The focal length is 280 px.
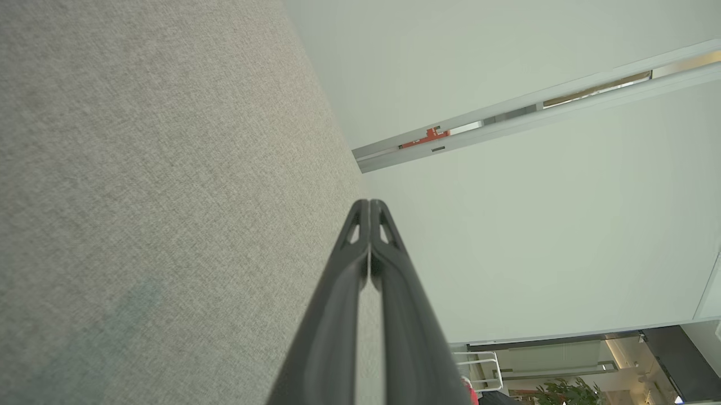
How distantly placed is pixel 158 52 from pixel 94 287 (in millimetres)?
137

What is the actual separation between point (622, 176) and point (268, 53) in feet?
2.829

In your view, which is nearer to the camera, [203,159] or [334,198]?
[203,159]

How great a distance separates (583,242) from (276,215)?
0.938 metres

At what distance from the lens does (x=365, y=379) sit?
0.296 metres

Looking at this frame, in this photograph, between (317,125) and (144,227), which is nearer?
(144,227)

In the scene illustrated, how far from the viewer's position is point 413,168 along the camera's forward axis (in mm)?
783

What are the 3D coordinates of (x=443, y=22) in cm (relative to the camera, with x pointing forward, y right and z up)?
(59.7, 18.3, 37.0)

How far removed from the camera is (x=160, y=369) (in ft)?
0.426

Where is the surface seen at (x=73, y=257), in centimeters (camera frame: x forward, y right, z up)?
(10.9, -12.0, -2.8)

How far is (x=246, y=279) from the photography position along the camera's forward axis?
0.610 ft

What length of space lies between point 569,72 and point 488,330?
3.201 ft

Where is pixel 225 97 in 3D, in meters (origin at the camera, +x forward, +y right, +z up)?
(0.206, -0.102, 0.071)

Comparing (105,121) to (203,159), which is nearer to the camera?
(105,121)

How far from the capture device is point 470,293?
3.311 feet

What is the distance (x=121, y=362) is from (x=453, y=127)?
2.402 ft

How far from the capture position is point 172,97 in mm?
165

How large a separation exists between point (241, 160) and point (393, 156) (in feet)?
1.993

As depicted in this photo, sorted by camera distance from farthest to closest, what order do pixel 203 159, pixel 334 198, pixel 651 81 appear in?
pixel 651 81
pixel 334 198
pixel 203 159

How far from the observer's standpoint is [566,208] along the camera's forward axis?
754 mm

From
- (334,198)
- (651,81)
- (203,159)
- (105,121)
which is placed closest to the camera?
(105,121)

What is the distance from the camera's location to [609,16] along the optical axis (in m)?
0.531

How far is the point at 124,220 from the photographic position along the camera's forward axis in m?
0.129
